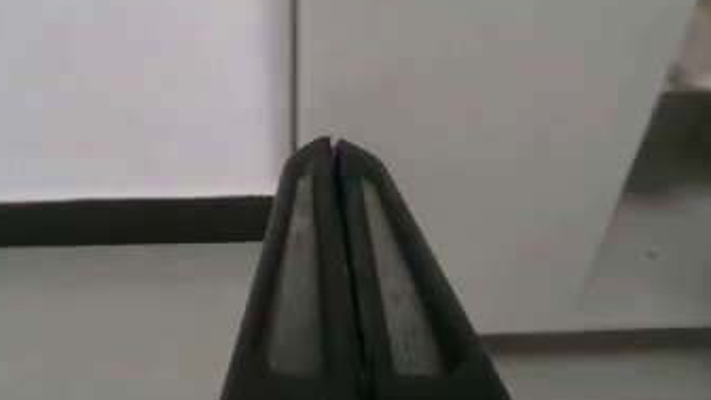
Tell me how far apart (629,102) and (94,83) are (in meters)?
0.561

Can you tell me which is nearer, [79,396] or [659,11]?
[659,11]

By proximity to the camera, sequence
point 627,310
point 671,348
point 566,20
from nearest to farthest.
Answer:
point 566,20, point 627,310, point 671,348

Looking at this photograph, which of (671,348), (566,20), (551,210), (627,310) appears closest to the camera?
(566,20)

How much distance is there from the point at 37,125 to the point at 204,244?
264 mm

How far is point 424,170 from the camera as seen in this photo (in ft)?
1.788

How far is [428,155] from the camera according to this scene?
53.7 centimetres

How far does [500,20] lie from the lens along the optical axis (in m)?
0.473

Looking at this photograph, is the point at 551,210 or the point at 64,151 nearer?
the point at 551,210

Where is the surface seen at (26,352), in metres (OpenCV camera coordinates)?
(-0.395, 0.183, 0.772)

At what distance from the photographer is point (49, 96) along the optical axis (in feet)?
2.505

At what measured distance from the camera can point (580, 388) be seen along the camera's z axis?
0.821 meters

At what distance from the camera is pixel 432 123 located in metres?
0.518

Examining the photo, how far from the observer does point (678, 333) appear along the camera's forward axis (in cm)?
87.5

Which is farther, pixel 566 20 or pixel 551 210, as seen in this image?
pixel 551 210

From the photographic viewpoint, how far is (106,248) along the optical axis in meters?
0.886

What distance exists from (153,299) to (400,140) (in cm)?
46.3

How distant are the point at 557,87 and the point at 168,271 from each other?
1.827 ft

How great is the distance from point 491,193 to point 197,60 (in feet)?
1.255

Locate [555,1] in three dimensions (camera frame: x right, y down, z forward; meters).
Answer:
(0.131, -0.133, 0.470)

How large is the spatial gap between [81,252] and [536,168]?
60.9 centimetres

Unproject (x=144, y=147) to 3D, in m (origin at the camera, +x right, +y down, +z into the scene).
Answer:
(-0.265, -0.066, 0.822)

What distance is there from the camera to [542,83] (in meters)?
0.510
